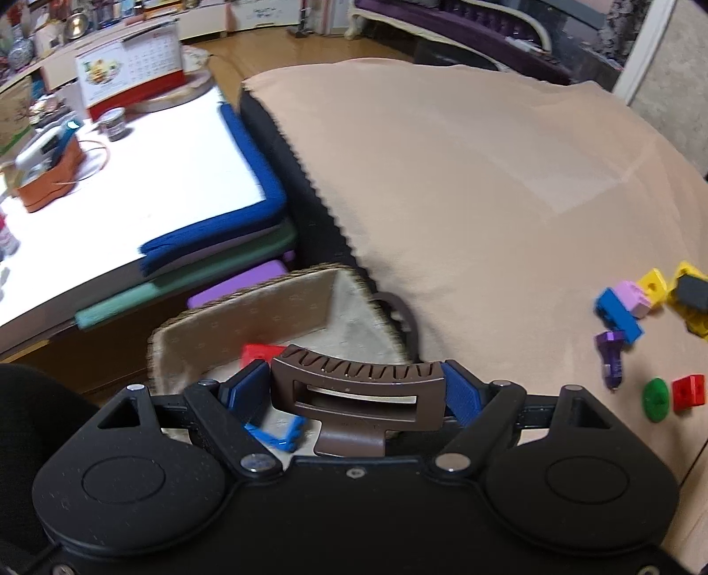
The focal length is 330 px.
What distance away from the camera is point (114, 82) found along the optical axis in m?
0.437

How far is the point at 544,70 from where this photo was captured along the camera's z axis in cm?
105.6

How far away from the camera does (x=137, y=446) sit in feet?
0.183

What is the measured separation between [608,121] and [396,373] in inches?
31.24

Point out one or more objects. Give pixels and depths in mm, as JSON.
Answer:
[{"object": "white tabletop", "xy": [133, 177], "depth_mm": 431}, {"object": "basket", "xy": [248, 310], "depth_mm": 324}]

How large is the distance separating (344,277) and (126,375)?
505mm

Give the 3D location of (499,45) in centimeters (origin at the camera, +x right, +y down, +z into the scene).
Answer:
(67.2, -115.0, 113.7)

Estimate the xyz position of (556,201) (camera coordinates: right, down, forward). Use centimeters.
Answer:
(25.8, -11.4, 36.3)

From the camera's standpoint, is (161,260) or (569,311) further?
(161,260)

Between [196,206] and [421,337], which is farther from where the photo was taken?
[196,206]

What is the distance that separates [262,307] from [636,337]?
383 millimetres

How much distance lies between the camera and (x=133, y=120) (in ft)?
1.740

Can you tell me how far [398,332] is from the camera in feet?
1.032

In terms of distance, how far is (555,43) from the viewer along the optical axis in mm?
1231

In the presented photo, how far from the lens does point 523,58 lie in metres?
1.087

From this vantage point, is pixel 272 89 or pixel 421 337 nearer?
pixel 421 337

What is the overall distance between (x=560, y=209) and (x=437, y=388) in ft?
1.161

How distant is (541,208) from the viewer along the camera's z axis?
0.350m
